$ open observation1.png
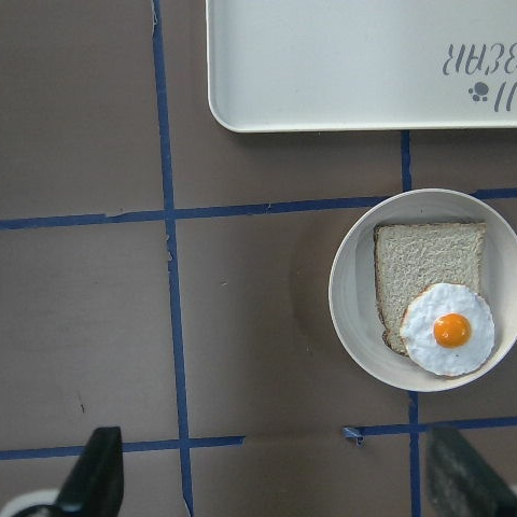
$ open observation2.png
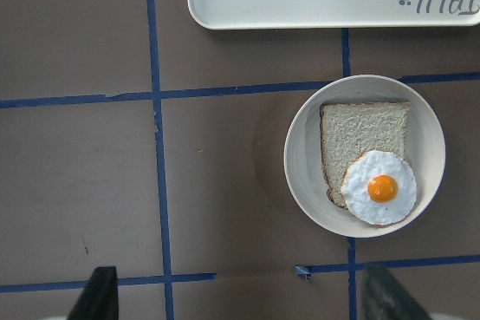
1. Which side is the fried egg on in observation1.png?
Right.
